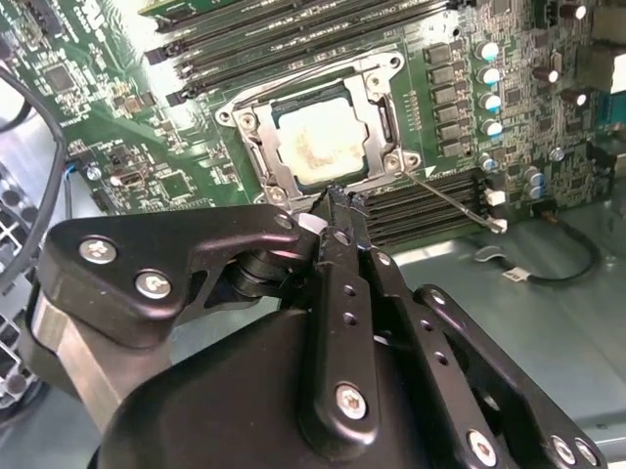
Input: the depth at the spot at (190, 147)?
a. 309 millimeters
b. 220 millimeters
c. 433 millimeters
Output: b.
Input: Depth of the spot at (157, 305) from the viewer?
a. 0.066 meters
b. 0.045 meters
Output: a.
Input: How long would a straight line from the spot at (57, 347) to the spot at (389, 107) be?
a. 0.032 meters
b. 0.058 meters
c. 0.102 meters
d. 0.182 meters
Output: d.
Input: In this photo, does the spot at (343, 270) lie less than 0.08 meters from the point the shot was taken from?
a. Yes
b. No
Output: b.
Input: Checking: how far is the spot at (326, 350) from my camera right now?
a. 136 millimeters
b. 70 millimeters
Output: b.
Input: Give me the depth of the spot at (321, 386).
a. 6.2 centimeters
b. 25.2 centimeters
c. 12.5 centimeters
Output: a.
